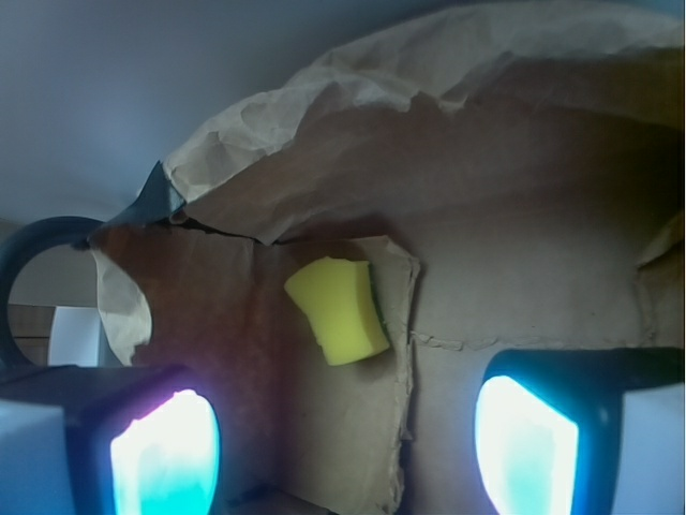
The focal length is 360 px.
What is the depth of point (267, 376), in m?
0.243
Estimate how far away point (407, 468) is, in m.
0.187
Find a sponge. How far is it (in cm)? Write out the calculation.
Location: (329, 289)
Edges: (322, 259), (348, 363)
Span in pixels = sqrt((348 - 322)**2 + (363 - 259)**2) = 107 px
Real span ~ 5.9 cm
Depth = focal length * real span / span in pixels = 360 * 5.9 / 107 = 19.9 cm
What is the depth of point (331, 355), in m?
0.192
